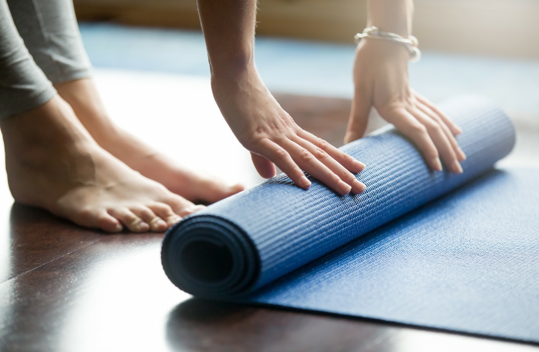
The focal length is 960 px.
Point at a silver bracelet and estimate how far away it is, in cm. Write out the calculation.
Pixel: (392, 38)
Edge pixels: (358, 33), (420, 51)
Size in pixels = √((420 - 358)² + (51 - 33)²) = 65 px
Real size ≈ 6.8 cm
Depth = focal length × real size / size in pixels = 960 × 6.8 / 65 = 100.4 cm
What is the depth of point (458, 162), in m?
0.991
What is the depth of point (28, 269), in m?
0.838
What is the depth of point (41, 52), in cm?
103.7
